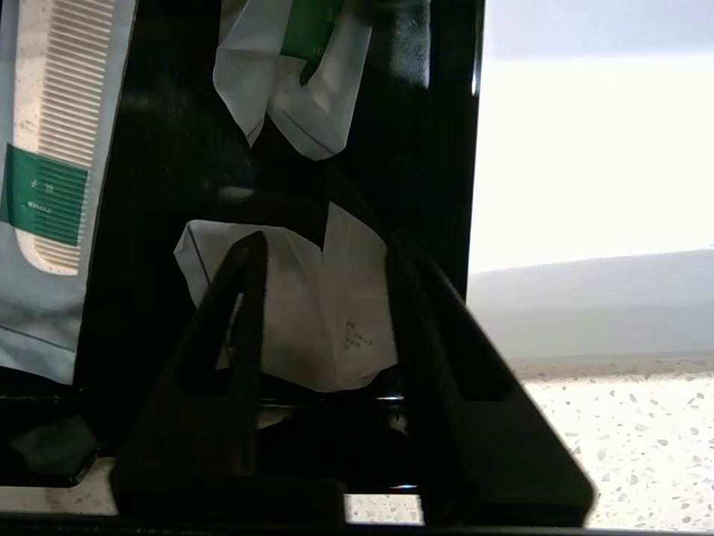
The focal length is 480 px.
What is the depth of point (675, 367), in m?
0.181
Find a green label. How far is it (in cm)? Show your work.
Pixel: (44, 183)
Edge pixels: (4, 184), (81, 207)
Apparent size = √((81 - 4)² + (207 - 184)²) = 80 px
Real size ≈ 2.7 cm
Depth = focal length × real size / apparent size = 480 × 2.7 / 80 = 16.2 cm
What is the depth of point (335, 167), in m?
0.154
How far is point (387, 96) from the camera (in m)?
0.146
